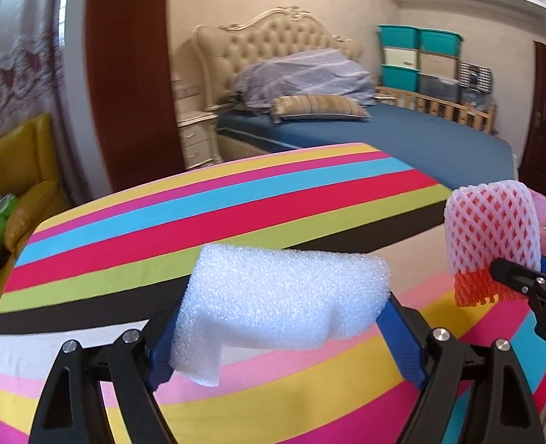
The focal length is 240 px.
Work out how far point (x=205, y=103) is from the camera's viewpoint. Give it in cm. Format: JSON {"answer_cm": 175.0}
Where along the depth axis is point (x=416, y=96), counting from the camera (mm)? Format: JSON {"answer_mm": 2413}
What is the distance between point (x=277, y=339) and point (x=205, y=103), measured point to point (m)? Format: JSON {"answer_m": 2.023}
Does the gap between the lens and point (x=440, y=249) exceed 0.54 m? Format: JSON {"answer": false}
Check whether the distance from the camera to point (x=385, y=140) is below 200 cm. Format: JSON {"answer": true}
